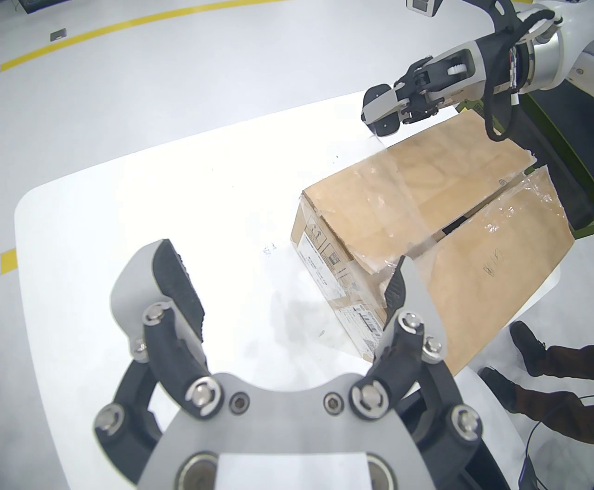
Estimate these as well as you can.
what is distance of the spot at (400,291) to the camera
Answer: 10.3 cm
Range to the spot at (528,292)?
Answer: 23.6 cm
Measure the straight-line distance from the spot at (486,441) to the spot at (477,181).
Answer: 79.4 cm
